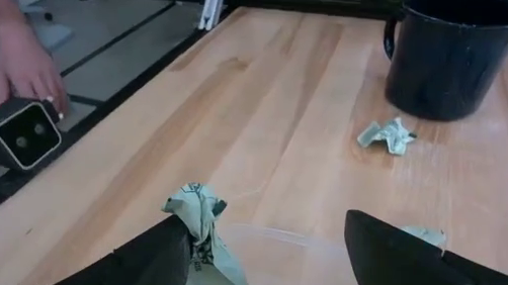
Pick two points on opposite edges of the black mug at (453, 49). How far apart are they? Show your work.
Real span ~ 9.1 cm
Endpoints: (404, 17), (495, 76)
Apparent span = sqrt((495 - 404)**2 + (76 - 17)**2) = 108 px
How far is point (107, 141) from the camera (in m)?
0.306
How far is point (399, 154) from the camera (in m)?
0.274
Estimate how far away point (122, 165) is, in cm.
28.3
